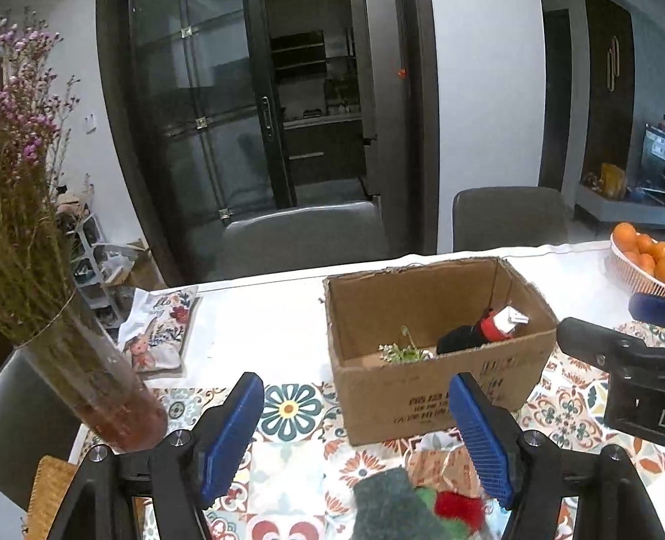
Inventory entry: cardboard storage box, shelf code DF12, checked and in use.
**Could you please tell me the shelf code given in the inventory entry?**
DF12

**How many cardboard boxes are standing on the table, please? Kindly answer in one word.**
One

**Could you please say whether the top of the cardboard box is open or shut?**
It is open.

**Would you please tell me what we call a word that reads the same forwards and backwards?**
A palindrome

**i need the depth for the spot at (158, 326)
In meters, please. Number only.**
0.5

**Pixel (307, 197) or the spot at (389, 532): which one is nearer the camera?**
spot at (389, 532)

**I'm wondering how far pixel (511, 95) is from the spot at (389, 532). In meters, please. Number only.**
1.6

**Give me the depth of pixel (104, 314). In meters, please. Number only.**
1.5

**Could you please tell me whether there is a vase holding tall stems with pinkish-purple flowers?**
Yes, a vase with such flowers stands on the left.

